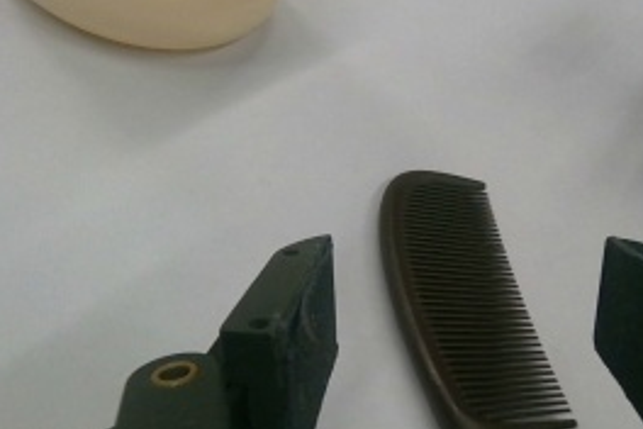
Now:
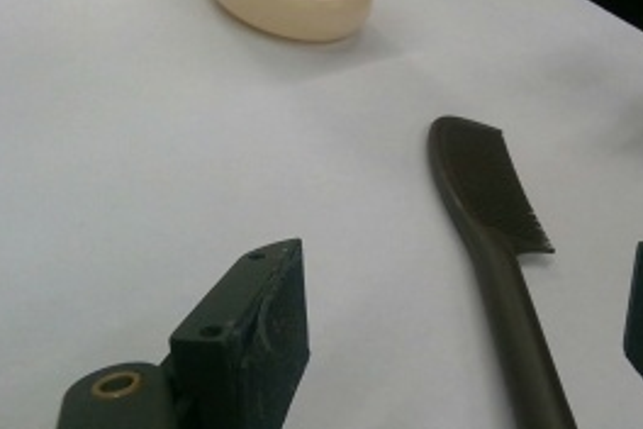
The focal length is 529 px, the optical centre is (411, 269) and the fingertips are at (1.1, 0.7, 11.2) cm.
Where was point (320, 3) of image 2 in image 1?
out of view
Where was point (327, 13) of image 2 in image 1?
[210, 3]
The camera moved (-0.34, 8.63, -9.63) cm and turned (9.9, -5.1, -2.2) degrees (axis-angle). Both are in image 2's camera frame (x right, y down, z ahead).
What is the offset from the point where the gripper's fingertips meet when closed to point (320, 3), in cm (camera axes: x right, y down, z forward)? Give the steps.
Match in image 1: out of view, so can't triangulate
Depth ~ 29.6 cm
Right of the camera = (x - centre x) * depth / focal length = (320 - 411) * 29.6 / 529 = -5.1 cm
Down from the camera = (y - centre y) * depth / focal length = (3 - 269) * 29.6 / 529 = -14.9 cm
From the fingertips = (right, down, depth) - fingertips = (-5.1, -14.9, 29.6) - (1.1, 0.7, 11.2) = (-6.2, -15.6, 18.4) cm
If I closed now, would that point be between the fingertips? no
